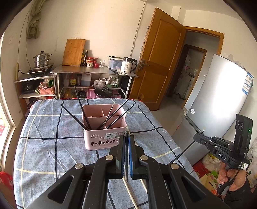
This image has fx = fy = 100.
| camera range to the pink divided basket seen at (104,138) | 33.3 cm |
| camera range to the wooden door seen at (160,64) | 147.9 cm |
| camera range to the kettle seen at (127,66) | 122.5 cm |
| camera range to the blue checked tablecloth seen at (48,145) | 28.1 cm |
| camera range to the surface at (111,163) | 7.4 cm |
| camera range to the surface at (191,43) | 198.6 cm |
